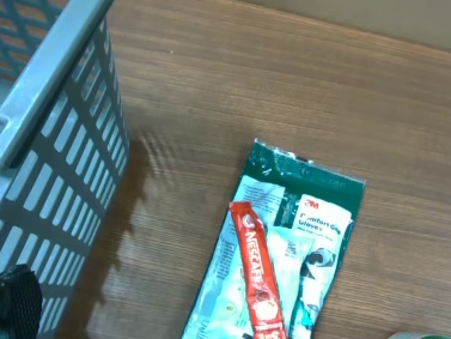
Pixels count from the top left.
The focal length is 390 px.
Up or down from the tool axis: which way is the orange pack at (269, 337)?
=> down
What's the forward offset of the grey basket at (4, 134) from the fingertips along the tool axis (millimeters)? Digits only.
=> 73
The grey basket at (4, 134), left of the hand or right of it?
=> left
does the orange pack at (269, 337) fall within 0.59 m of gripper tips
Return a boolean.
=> true
